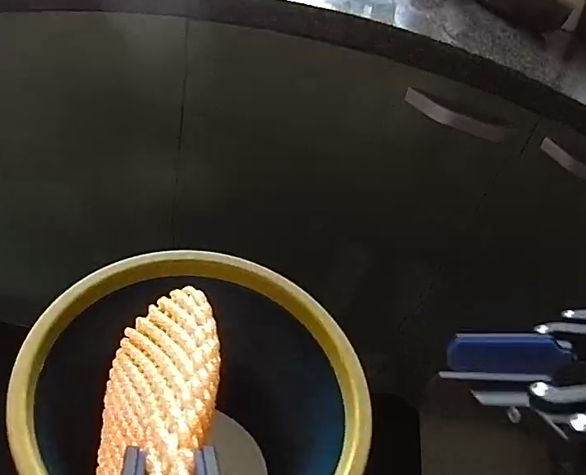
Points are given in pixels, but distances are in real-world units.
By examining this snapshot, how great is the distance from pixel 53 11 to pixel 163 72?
0.459 ft

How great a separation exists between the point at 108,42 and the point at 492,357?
0.476m

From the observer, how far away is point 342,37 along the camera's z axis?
493 mm

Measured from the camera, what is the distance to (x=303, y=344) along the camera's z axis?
37.1 centimetres

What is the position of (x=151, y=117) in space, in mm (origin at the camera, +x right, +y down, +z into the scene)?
(-158, -145, 566)

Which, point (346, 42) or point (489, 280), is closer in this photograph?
point (346, 42)

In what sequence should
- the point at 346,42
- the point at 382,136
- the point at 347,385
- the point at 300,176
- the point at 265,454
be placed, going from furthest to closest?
the point at 300,176
the point at 382,136
the point at 346,42
the point at 265,454
the point at 347,385

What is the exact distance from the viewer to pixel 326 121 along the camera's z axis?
568 mm

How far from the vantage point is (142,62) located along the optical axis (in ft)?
1.685

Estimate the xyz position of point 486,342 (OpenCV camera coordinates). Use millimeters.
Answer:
(92, 43, 219)

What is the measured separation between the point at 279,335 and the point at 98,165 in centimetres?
37.5

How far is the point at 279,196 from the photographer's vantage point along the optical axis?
2.131 feet

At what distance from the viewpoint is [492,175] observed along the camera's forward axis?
0.603m

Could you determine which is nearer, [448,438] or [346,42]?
[346,42]

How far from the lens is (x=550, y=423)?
0.495 ft

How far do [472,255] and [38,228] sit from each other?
647 millimetres

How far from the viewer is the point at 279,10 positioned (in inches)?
18.61
